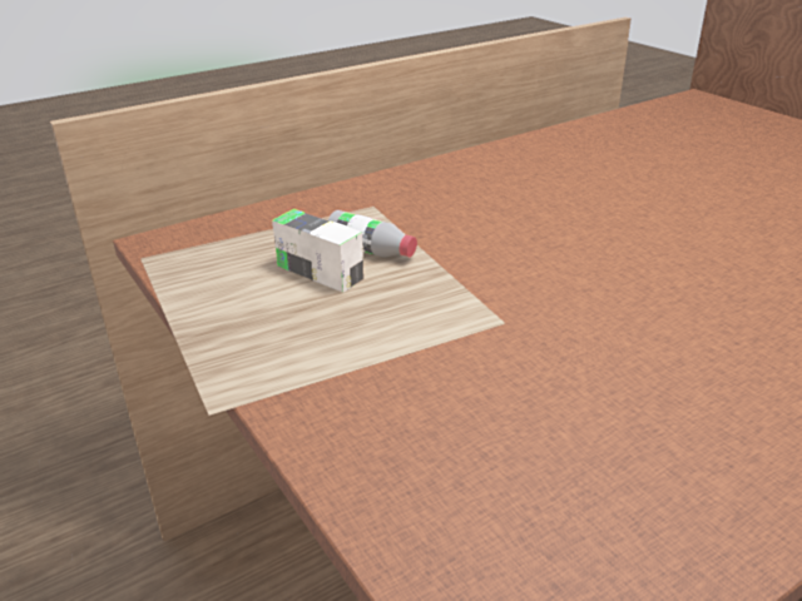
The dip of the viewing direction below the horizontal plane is 32°.
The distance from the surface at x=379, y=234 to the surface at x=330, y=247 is 10.3 centimeters.
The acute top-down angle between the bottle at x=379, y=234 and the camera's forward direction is 59°.
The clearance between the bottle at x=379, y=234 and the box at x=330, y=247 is 3.9 centimeters.
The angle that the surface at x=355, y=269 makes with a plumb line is 0°.
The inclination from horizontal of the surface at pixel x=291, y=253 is 90°.
